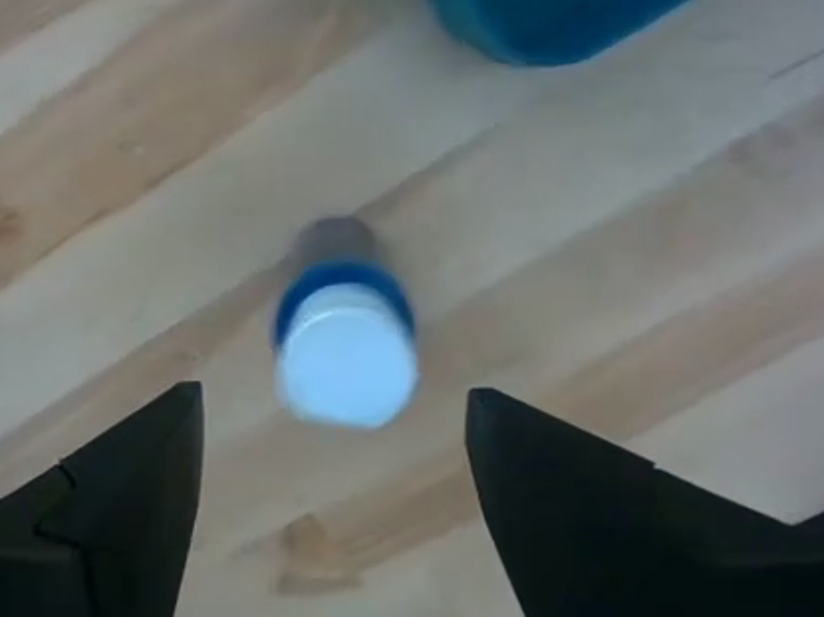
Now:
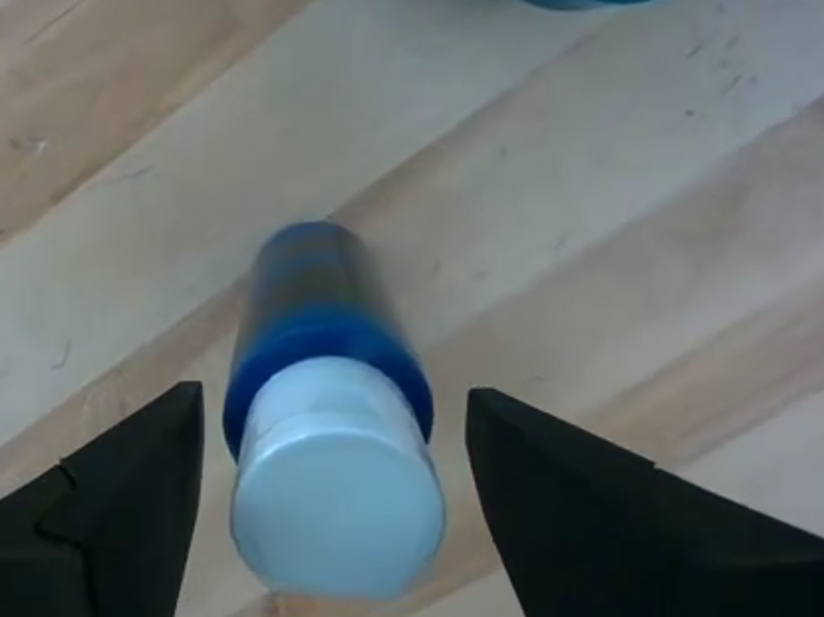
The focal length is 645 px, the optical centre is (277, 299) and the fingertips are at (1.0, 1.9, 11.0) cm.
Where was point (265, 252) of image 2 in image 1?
[301, 240]
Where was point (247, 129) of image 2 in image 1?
[294, 145]
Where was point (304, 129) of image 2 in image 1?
[338, 147]
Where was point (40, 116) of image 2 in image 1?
[140, 127]
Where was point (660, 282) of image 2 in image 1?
[619, 276]
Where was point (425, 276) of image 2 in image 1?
[429, 264]
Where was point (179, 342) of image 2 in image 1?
[228, 309]
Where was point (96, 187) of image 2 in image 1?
[178, 182]
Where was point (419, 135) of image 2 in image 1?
[425, 156]
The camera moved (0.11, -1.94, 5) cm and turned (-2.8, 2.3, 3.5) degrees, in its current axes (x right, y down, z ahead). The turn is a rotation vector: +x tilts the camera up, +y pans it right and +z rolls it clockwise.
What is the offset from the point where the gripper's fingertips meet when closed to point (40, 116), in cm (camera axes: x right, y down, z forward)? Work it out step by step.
Match in image 1: (140, 127)
Lens distortion: small
Corrected for the turn = (140, 127) rotated by (2.8, -2.3, -3.5) degrees = (99, 101)
Shift in x = 99 - 40 = 59 px
Pixels from centre = 99 - 277 = -178 px
Depth = (focal length × move right - pixels from centre × move ahead) / shift = (645 × 0.11 - (-178) × 5) / 59 = (70.95 - (-890)) / 59 = 960.95 / 59 = 16.3 cm
Right of the camera = (x - centre x) × depth / focal length = (40 - 277) × 16.3 / 645 = -6.0 cm
Down from the camera = (y - centre y) × depth / focal length = (116 - 299) × 16.3 / 645 = -4.6 cm
From the fingertips = (right, down, depth) - fingertips = (-6.0, -4.6, 16.3) - (1.0, 1.9, 11.0) = (-7.0, -6.5, 5.3) cm
Would closing now pinch that exact spot? no
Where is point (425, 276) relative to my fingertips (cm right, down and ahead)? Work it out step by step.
Match in image 1: (429, 264)
Lens distortion: small
Corrected for the turn = (429, 264) rotated by (2.8, -2.3, -3.5) degrees = (399, 224)
Shift in y = 224 - 276 = -52 px
Pixels from centre = 224 - 299 = -75 px
Depth = (focal length × move down - pixels from centre × move ahead) / shift = (645 × (-1.94) - (-75) × 5) / (-52) = (-1251.3 - (-375)) / (-52) = -876.3 / (-52) = 16.9 cm
Right of the camera = (x - centre x) × depth / focal length = (425 - 277) × 16.9 / 645 = 3.9 cm
Down from the camera = (y - centre y) × depth / focal length = (276 - 299) × 16.9 / 645 = -0.6 cm
From the fingertips = (right, down, depth) - fingertips = (3.9, -0.6, 16.9) - (1.0, 1.9, 11.0) = (2.9, -2.5, 5.9) cm
Would closing now pinch that exact spot? no
